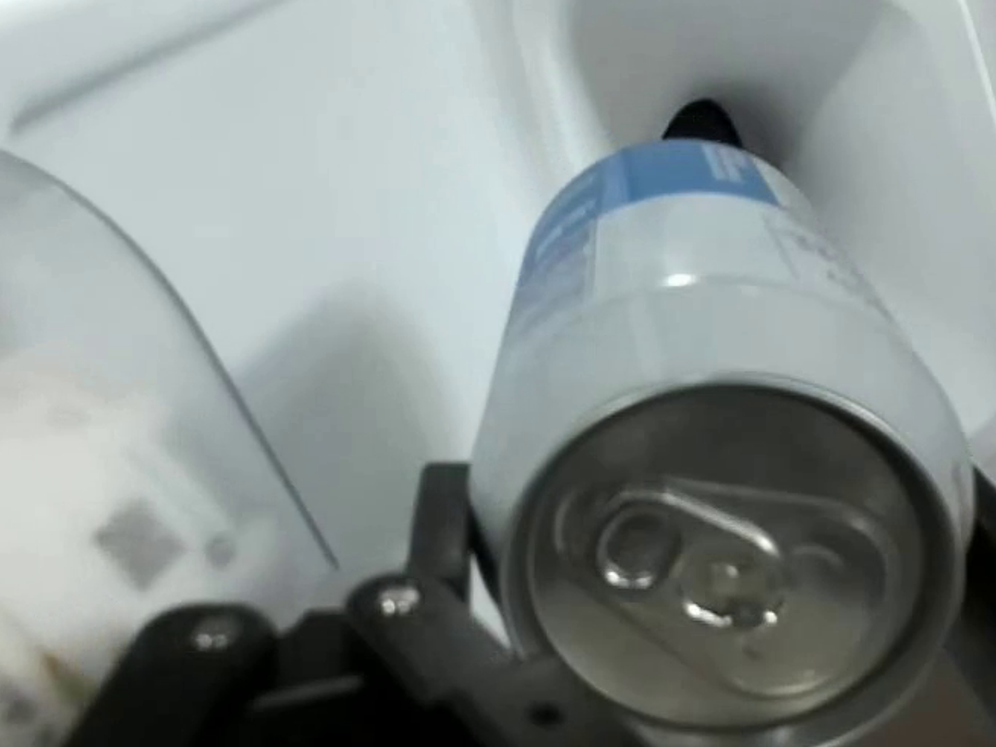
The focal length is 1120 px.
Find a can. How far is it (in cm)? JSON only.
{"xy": [727, 469], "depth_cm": 14.3}
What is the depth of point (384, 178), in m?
0.316
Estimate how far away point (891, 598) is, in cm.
14.4
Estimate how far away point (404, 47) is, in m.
0.320
